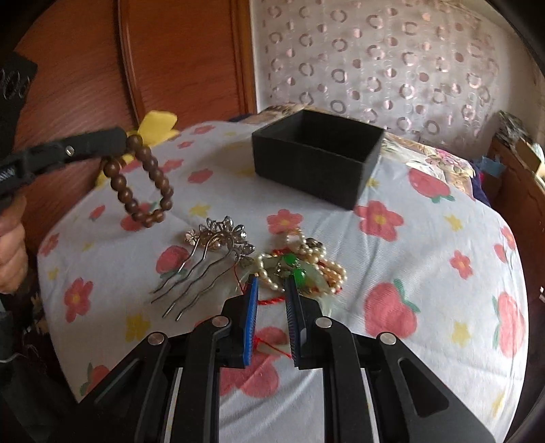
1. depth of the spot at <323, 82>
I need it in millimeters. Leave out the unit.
1570
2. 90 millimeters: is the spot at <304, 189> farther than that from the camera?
yes
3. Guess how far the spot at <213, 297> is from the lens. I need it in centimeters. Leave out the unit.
14.7
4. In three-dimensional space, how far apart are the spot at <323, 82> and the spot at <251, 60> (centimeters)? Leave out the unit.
77.9
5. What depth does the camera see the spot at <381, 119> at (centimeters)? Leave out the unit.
153.7
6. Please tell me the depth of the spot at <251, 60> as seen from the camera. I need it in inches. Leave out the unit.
64.3
